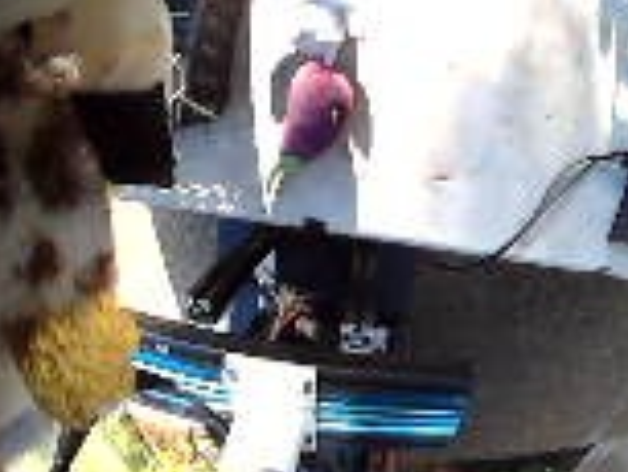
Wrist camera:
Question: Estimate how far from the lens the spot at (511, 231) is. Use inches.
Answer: 18.5 in

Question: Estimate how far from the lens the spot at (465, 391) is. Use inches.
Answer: 15.1 in

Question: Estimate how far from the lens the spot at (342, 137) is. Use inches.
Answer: 18.9 in

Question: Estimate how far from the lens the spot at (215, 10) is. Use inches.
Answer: 14.5 in

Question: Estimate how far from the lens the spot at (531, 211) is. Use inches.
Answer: 17.6 in

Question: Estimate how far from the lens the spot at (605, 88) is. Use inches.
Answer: 13.2 in

